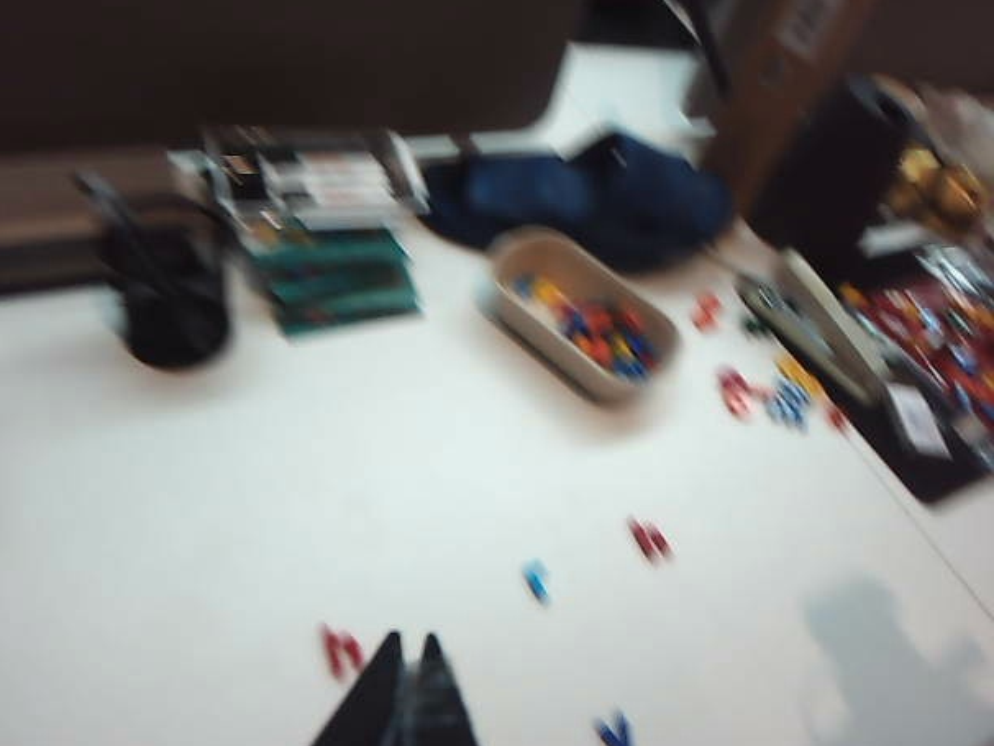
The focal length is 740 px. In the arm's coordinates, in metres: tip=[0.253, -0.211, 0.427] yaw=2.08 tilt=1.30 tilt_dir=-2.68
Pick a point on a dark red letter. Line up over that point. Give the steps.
Dark red letter: pixel (340, 650)
Going straight down, the gripper lands: below the image
Gap right in the image ≈ -0.014 m
Gap up in the image ≈ 0.172 m
Image right, in the arm's axes = (cos(yaw), sin(yaw)) = (cos(2.08), sin(2.08)) = (-0.487, 0.873)
Image up, in the arm's axes = (-sin(yaw), cos(yaw)) = (-0.873, -0.487)
Move = gap right × image right + gap up × image up = -0.014 × (-0.487, 0.873) + 0.172 × (-0.873, -0.487) = (-0.143, -0.096) m
Target = tip + move = (0.253, -0.211) + (-0.143, -0.096) = (0.110, -0.307) m
Distance to move = √((-0.143)² + (-0.096)²) = 0.172 m
Already lined up (within 0.02 m)? 0.172 ≥ 0.02, so no
